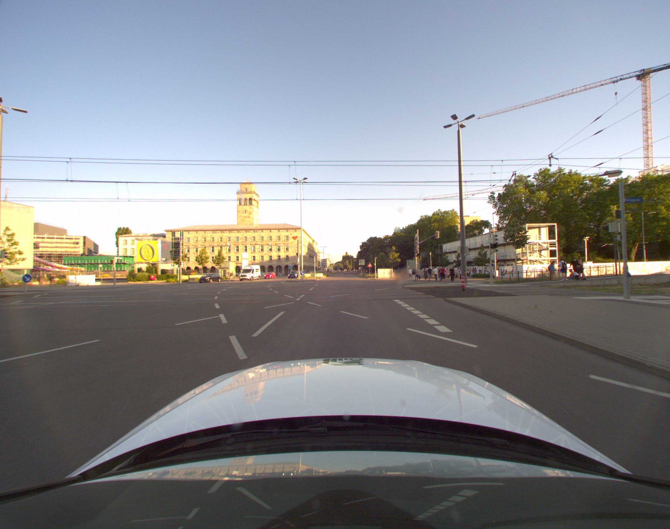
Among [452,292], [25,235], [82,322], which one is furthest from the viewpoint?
[25,235]

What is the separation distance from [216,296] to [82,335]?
8.44m

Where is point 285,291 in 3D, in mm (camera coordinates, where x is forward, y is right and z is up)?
(17229, -3727, -1927)

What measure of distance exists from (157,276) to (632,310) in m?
58.2

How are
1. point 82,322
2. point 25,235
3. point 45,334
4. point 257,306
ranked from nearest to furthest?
1. point 45,334
2. point 82,322
3. point 257,306
4. point 25,235

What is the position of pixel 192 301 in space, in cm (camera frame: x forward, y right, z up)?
(1206, -707, -183)

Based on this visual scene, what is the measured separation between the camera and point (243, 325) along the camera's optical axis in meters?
6.64

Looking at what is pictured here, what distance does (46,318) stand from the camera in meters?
8.22

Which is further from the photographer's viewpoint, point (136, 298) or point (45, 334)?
point (136, 298)

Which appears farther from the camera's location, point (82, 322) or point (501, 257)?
point (501, 257)

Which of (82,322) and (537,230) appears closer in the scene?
(82,322)

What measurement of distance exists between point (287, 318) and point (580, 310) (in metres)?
8.16

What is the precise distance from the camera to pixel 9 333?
20.3 ft

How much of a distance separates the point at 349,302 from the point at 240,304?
4649 millimetres

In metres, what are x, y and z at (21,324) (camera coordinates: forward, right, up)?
(7.28, -9.24, -1.76)

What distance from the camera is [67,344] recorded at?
516 centimetres

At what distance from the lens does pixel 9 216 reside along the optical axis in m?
41.2

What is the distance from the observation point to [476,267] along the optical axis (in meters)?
52.3

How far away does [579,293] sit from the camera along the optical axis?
12.6 meters

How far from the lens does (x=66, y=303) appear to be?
39.5ft

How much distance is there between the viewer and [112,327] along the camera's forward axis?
21.4 ft

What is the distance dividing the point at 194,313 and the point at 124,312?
9.67 ft

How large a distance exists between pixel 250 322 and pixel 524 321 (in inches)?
274
